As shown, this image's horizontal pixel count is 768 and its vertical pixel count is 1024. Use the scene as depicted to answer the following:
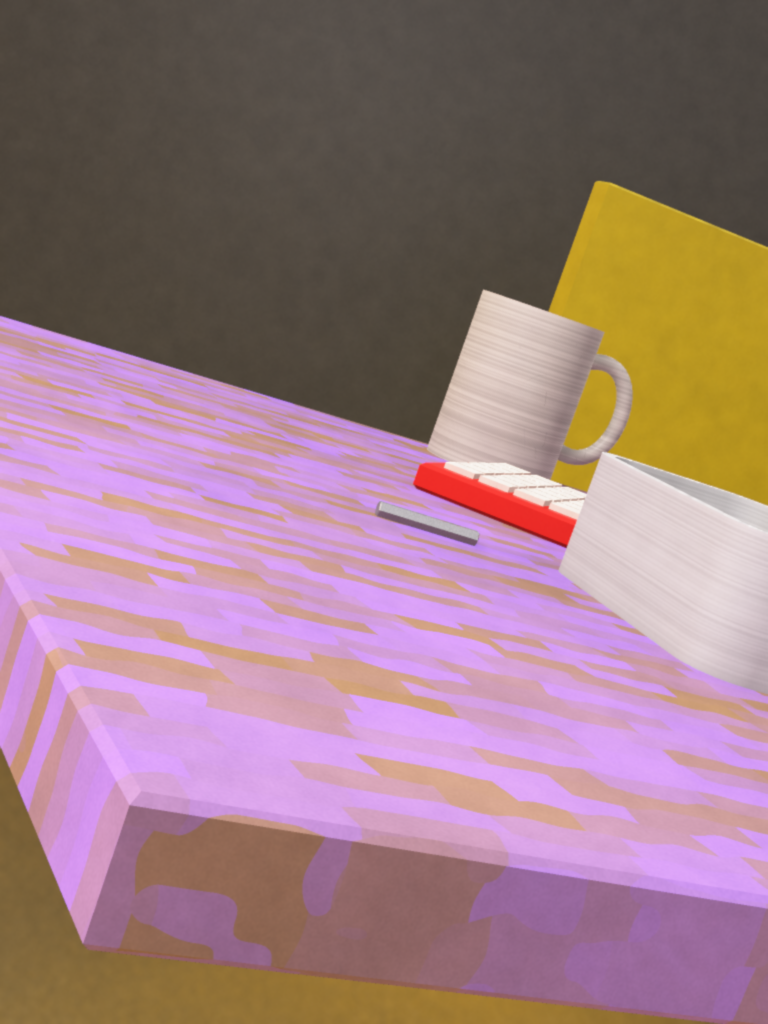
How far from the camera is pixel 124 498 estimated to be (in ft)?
1.65

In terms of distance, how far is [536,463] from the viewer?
0.96 meters

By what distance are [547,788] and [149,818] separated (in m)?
0.11

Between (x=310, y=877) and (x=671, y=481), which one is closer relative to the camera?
(x=310, y=877)

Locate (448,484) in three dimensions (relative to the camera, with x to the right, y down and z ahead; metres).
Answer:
(0.032, -0.014, 0.771)

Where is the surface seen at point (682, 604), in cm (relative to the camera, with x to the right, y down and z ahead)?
(10.9, 3.4, 57.0)

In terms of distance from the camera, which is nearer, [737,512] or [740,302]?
[737,512]

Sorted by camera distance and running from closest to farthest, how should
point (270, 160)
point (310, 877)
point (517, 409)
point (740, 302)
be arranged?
point (310, 877), point (517, 409), point (740, 302), point (270, 160)

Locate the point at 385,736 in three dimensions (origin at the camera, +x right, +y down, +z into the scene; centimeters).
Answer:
(0.0, 4.9, 34.5)

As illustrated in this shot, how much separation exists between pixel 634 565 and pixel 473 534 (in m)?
0.08

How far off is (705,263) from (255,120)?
1794mm

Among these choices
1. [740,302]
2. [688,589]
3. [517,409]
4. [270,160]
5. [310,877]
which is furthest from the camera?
[270,160]

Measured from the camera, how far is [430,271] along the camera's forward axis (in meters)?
4.27

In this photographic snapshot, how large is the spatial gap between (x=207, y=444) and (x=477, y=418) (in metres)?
0.30

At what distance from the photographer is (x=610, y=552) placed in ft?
2.07

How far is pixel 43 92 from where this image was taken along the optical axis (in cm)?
422.4

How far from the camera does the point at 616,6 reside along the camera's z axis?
13.634ft

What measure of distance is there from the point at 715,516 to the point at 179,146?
3859mm

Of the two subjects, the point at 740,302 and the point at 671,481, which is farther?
the point at 740,302

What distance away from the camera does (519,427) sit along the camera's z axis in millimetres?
946

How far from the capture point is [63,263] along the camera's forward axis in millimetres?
4288

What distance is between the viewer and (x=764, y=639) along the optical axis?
551 millimetres
